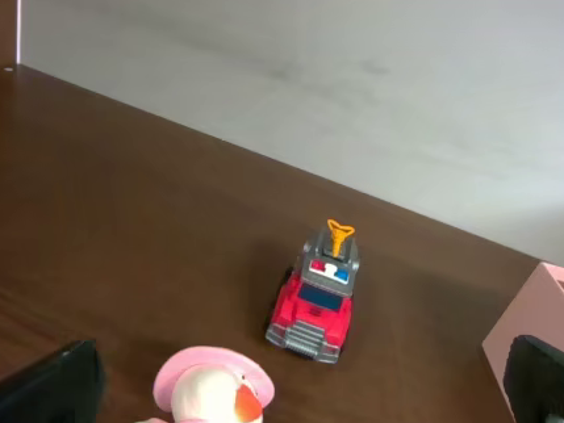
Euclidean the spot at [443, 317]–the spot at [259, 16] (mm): 437
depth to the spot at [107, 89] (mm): 665
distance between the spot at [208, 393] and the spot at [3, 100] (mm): 519
